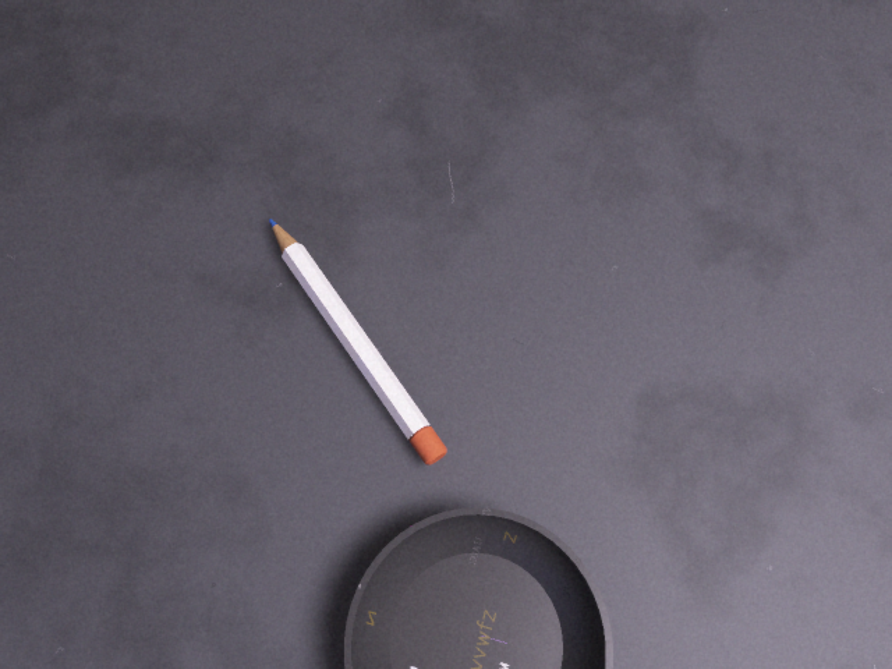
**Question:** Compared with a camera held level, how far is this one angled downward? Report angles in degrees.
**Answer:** 69

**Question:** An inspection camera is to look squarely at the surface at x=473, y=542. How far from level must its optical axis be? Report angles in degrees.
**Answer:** 46

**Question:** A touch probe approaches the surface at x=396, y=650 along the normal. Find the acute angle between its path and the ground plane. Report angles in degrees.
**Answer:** 88

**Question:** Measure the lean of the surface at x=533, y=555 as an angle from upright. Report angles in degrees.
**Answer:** 43

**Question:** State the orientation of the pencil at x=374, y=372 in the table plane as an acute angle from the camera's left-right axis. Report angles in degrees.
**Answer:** 55

